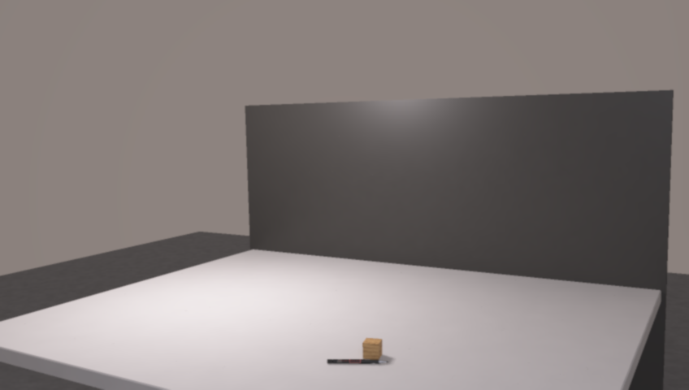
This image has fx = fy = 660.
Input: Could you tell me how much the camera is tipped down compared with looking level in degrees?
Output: 6
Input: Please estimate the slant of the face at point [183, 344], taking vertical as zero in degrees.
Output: 90
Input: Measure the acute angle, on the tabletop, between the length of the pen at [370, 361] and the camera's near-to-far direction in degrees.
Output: 85
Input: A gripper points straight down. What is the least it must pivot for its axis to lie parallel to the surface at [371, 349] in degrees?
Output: 0
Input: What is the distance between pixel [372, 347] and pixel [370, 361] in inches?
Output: 1
